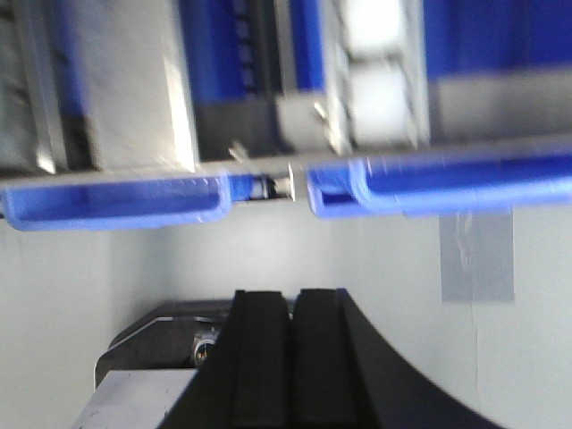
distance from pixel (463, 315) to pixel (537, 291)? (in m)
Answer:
My estimate is 0.165 m.
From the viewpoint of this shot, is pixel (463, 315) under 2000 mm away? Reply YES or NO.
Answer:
YES
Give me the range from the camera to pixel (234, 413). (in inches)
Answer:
About 2.9 in.
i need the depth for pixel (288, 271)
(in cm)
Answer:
About 101.6 cm from the camera.
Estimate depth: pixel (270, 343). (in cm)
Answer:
Pixel (270, 343) sits about 9.6 cm away.
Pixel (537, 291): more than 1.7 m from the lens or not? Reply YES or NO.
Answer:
NO
